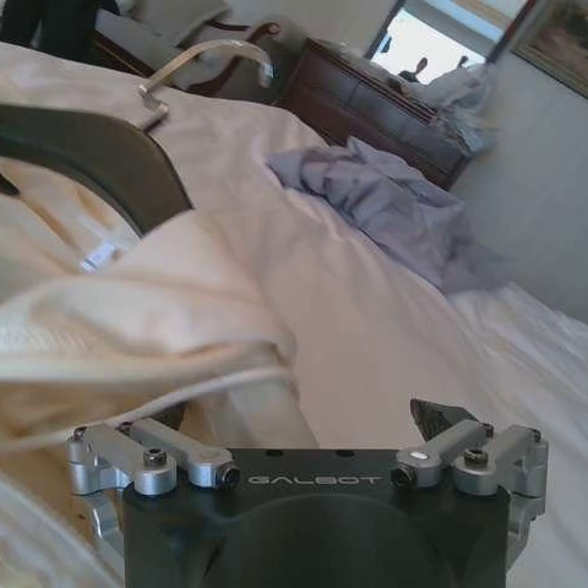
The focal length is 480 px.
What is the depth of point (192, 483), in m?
0.117
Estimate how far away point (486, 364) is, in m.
0.632
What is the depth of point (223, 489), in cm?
11.5
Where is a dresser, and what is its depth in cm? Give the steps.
Location: (338, 94)
Edges: (294, 73), (464, 165)
Span in the image = √((464 − 294)² + (165 − 73)²) = 193 px
True span ≈ 110.5 cm
Depth = focal length × true span / span in the image = 480 × 110.5 / 193 = 274.8 cm
